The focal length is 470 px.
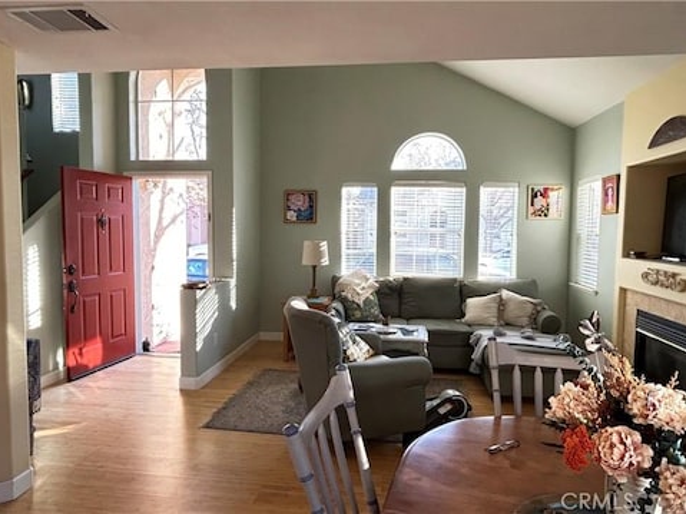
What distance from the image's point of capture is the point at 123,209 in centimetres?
512

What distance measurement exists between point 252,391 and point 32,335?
1998 mm

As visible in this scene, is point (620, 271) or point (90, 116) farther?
point (90, 116)

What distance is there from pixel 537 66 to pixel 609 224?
1651 millimetres

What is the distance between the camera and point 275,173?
6009 millimetres

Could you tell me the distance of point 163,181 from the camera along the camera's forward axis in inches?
229

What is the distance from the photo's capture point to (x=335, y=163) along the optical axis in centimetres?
590

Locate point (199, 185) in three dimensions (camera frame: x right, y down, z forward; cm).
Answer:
(-181, -91, 598)

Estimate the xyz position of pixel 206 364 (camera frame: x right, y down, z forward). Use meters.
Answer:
(-1.29, 1.02, 4.49)

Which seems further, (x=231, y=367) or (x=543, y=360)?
(x=231, y=367)

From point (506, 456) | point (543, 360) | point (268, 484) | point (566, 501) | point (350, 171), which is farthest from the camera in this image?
point (350, 171)

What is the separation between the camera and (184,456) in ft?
10.0

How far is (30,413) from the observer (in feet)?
9.37

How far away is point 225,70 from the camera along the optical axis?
200 inches

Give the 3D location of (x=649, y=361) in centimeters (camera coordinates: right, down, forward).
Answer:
(250, 85, 381)

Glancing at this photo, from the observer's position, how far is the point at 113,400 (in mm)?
4004

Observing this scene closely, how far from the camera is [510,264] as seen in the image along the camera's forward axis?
576cm

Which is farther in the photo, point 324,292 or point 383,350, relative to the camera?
point 324,292

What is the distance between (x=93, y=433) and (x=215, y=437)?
0.89 m

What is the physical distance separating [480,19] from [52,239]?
13.8 ft

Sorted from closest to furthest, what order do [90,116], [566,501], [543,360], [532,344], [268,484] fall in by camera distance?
[566,501], [543,360], [268,484], [532,344], [90,116]

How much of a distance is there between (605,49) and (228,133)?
12.5 feet

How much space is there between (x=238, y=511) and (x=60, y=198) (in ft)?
11.1
